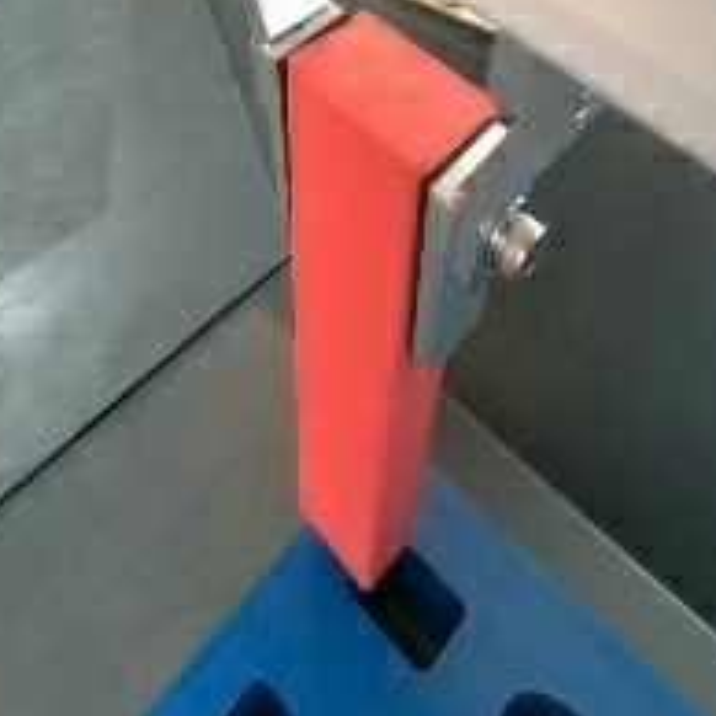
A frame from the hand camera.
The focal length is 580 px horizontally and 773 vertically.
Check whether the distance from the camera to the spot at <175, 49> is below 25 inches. Yes.
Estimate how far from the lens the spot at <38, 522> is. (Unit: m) 0.320 metres.
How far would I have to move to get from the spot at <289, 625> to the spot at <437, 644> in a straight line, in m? 0.076 metres.
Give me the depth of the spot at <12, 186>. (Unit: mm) 344 millimetres.
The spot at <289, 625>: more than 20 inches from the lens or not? No.
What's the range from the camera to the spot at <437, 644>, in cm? 26.6 centimetres.
